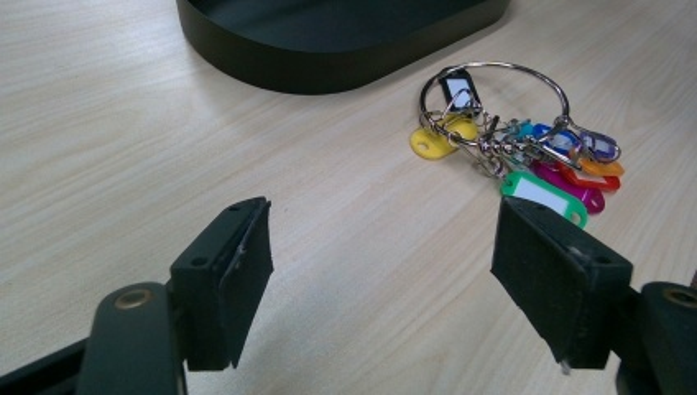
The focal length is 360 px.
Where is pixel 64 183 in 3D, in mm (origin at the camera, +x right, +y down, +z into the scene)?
(-122, -6, 153)

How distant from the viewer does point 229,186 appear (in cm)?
16.7

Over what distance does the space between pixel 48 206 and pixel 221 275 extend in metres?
0.13

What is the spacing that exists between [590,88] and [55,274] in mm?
344

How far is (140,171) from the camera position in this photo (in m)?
0.16

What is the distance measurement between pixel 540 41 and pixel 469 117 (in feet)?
0.45

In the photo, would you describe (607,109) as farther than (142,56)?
Yes

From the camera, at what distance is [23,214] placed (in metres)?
0.14

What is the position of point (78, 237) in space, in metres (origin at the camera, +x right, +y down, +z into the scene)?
(-0.108, 0.016, 0.142)

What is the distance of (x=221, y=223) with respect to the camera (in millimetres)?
84

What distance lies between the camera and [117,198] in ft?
0.50

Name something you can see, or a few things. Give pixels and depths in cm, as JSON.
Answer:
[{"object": "tray", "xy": [329, 37], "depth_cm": 24.3}, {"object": "keys", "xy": [518, 148], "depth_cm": 19.6}]

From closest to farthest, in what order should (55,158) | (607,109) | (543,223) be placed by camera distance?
(543,223), (55,158), (607,109)

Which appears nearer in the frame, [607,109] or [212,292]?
[212,292]

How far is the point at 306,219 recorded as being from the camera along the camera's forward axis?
16.5 centimetres

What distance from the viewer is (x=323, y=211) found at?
6.65 inches

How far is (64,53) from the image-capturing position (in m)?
0.19

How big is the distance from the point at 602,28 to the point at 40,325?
1.471 ft
